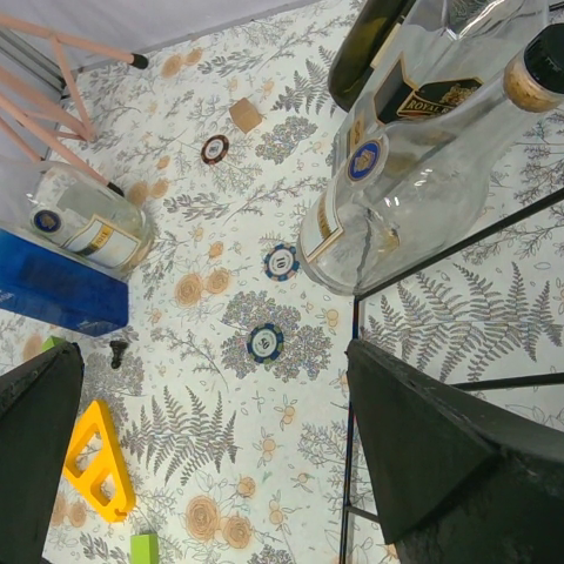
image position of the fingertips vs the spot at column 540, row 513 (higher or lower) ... higher
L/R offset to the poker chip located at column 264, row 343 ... right: 1.9 inches
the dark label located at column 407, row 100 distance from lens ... 13.2 inches
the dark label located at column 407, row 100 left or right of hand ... right
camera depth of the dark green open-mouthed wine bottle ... 17.6 inches
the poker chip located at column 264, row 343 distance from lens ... 19.6 inches
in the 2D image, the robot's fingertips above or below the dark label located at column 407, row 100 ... below
